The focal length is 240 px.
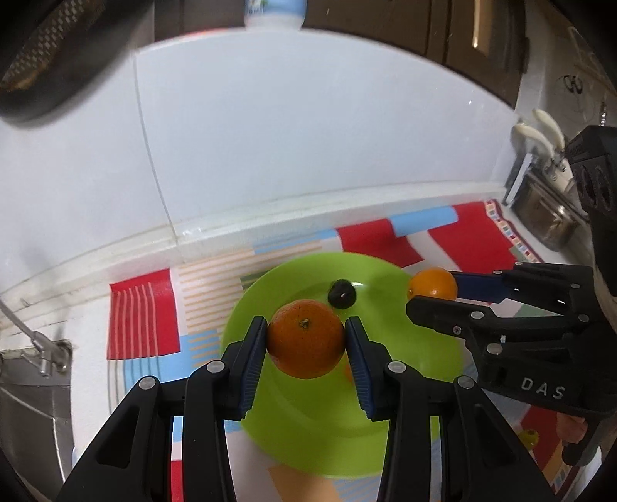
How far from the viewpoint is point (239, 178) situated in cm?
22.2

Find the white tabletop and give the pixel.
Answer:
[88, 367]

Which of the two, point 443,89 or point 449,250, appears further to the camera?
point 449,250

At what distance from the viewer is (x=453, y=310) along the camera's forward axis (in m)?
0.10

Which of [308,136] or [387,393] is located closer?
[387,393]

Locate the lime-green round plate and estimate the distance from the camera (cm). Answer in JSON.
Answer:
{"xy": [319, 436], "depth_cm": 14.2}

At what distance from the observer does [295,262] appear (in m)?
0.25

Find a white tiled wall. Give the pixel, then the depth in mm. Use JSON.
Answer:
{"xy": [308, 135], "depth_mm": 215}

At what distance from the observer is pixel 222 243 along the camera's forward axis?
0.25m

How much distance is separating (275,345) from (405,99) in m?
0.28

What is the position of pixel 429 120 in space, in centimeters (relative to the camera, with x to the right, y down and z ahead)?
(16.4, -18.9, 24.3)

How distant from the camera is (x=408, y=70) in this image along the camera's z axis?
0.18 metres

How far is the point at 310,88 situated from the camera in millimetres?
178

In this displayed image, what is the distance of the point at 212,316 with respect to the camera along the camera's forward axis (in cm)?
22.0

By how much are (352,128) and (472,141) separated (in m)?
0.26

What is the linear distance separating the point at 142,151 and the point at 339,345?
0.22 meters

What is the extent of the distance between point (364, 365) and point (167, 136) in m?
0.22

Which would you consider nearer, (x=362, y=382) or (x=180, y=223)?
(x=362, y=382)

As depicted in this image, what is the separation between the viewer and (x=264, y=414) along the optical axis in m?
0.15

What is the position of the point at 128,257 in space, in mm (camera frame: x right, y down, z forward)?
(-199, -5, 212)
